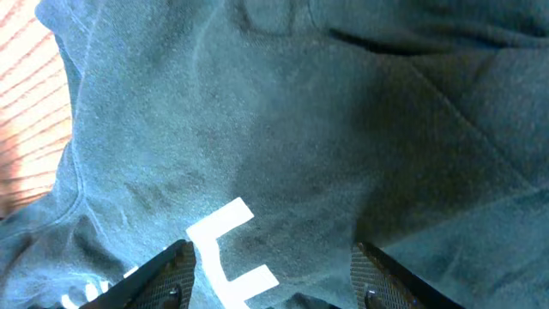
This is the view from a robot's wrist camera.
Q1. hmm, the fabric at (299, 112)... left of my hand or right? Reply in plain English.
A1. With respect to the fingers, the fabric at (299, 112) is located on the right.

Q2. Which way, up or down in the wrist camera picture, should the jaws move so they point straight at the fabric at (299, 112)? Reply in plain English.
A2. For pointing at the fabric at (299, 112), the required shift in the wrist image is up.

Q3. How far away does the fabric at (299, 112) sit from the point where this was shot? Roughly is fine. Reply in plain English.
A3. From the viewpoint of this photo, the fabric at (299, 112) is 4 inches away.

